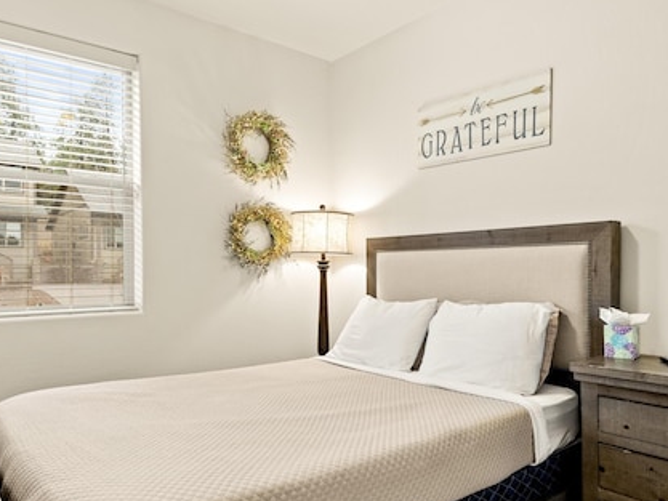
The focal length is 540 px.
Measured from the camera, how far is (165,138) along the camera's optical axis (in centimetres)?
325

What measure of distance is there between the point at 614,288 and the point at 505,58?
1358mm

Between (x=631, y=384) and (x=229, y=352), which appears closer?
(x=631, y=384)

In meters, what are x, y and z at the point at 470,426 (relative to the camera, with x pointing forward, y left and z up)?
(1.71, -0.45, -0.58)

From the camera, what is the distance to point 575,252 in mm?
2338

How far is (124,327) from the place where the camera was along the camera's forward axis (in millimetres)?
3078

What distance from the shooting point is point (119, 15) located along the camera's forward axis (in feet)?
10.3

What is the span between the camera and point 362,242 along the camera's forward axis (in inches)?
145

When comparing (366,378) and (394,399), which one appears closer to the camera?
(394,399)

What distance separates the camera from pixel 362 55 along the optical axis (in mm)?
3724

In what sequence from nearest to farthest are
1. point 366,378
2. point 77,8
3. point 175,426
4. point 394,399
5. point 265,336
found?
point 175,426 → point 394,399 → point 366,378 → point 77,8 → point 265,336

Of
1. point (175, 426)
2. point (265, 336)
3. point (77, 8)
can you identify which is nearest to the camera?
point (175, 426)

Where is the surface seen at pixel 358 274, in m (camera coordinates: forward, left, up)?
(3.68, -0.17, -0.17)

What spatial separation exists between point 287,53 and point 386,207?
1283mm

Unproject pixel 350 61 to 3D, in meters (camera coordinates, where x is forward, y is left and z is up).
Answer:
(3.83, -0.12, 1.32)

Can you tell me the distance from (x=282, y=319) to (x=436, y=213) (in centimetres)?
130

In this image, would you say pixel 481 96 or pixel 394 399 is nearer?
pixel 394 399

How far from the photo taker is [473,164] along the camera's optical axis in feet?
9.64

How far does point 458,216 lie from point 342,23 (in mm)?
1433

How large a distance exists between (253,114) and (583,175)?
2089 millimetres

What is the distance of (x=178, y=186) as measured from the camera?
3285 mm

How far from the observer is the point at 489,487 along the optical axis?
174cm

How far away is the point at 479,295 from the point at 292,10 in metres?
2.00
